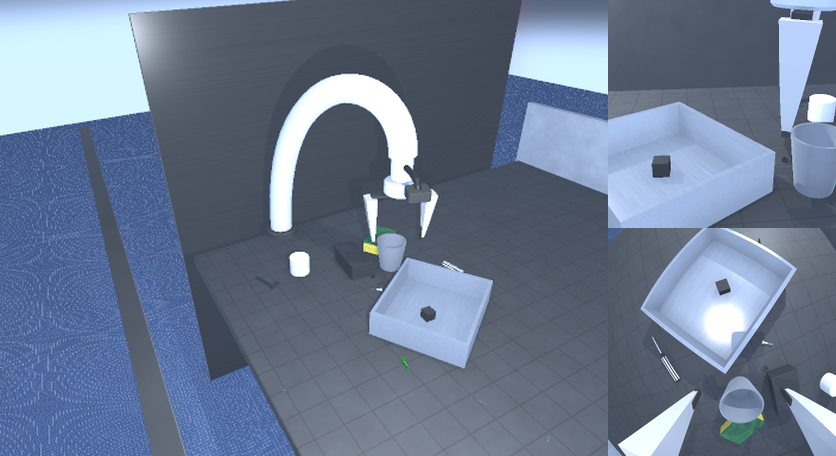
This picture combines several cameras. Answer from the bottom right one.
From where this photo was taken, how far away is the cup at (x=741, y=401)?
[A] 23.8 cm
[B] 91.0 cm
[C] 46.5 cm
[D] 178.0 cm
A
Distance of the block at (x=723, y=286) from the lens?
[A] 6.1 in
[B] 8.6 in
B
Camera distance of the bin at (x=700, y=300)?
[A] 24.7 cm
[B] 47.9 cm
A
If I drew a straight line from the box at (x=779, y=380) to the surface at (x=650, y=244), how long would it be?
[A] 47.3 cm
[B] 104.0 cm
A
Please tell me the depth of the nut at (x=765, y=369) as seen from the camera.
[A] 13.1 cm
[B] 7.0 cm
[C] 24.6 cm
C
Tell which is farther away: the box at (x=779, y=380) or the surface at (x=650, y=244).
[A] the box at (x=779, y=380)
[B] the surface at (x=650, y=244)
B
